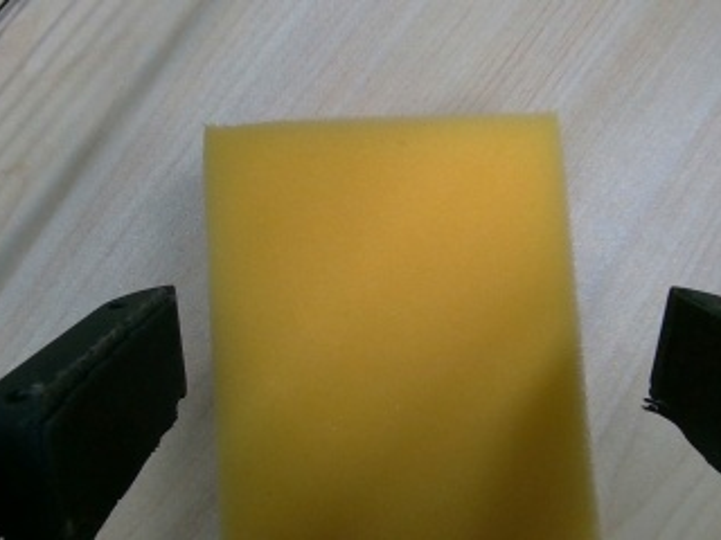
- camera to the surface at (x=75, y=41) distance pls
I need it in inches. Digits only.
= 4.8
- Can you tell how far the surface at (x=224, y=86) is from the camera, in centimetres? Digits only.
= 12.3
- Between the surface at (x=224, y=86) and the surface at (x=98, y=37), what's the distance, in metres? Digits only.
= 0.033
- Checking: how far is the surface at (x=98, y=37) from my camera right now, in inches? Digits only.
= 4.8
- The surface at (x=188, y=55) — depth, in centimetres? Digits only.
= 12.3
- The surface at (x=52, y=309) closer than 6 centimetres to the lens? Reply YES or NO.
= NO.
